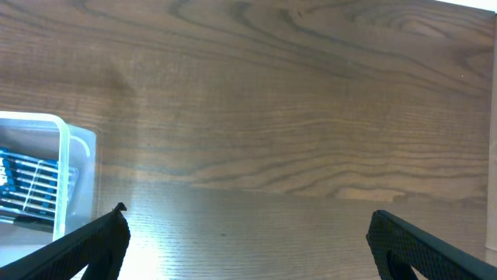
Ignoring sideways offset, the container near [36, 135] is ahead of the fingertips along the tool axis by 23.8cm.
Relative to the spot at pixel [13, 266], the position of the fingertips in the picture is higher.
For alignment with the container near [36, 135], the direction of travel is left.
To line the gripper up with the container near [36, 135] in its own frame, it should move 28.8cm left and 6.7cm down.
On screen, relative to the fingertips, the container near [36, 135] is higher.
